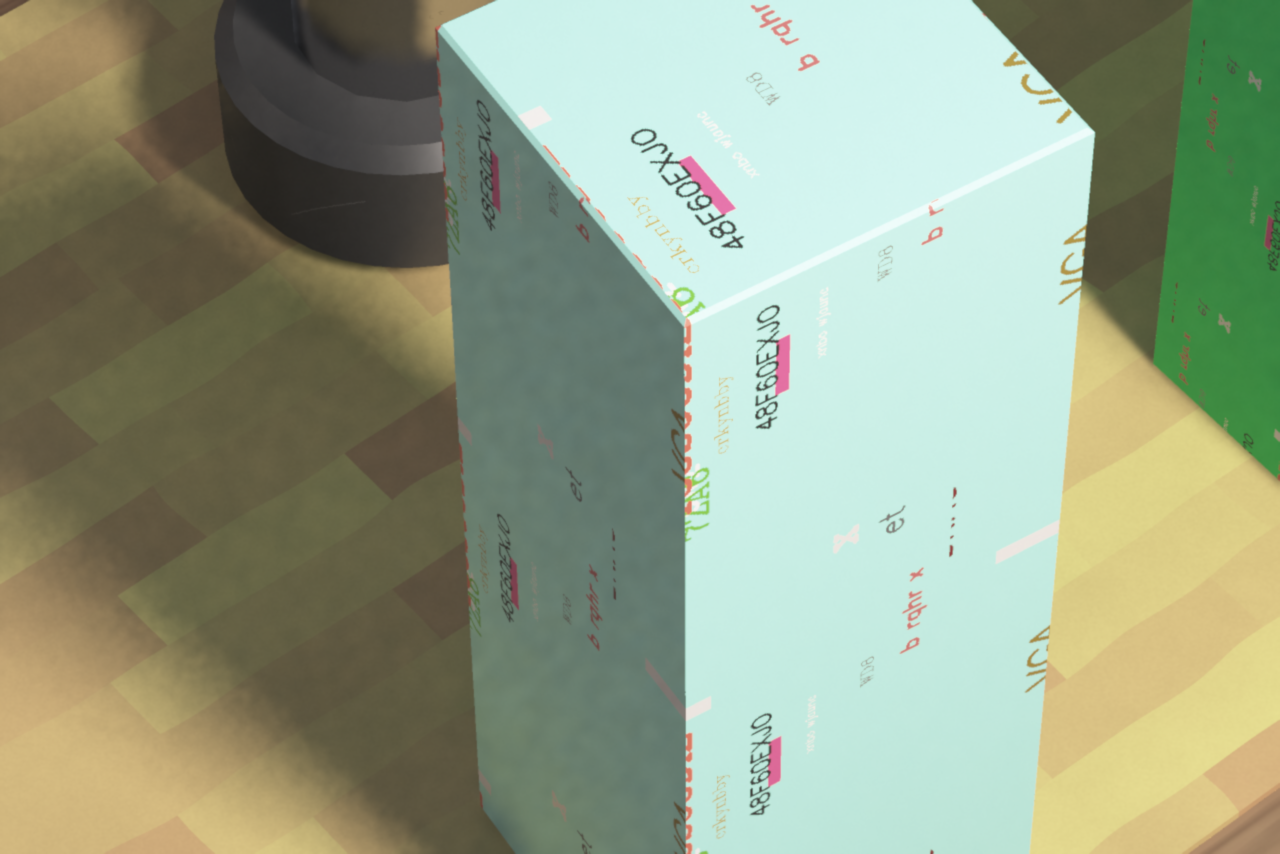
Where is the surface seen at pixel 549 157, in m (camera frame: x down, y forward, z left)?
(-0.039, 0.718, 0.013)

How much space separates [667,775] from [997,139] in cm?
13.0

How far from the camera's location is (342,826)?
0.888m

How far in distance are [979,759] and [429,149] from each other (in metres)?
0.189

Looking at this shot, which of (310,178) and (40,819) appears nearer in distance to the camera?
(40,819)

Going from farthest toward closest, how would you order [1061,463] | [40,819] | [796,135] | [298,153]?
[298,153] > [40,819] > [1061,463] > [796,135]

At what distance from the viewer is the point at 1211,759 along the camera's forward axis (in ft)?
2.940

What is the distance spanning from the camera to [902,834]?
833 millimetres

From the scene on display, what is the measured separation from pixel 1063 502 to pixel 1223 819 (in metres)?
0.078

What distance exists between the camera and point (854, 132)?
72.0 cm

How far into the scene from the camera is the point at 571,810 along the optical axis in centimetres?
84.3

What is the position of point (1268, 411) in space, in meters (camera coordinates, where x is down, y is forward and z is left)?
(-0.003, 0.928, -0.119)

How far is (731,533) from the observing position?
2.428 feet

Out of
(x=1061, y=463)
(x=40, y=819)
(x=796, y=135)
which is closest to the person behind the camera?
(x=796, y=135)

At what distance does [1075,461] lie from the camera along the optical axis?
0.942 metres

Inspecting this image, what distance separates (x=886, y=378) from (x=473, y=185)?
71 millimetres

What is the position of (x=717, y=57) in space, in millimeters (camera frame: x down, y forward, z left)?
(-55, 730, -12)

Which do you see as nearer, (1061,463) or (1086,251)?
(1061,463)

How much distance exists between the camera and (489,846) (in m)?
0.885

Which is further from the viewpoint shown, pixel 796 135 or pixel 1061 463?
pixel 1061 463

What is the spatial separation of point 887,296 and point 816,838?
0.131 metres

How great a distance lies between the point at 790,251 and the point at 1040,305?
0.056m

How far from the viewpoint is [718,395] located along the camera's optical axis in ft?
2.340
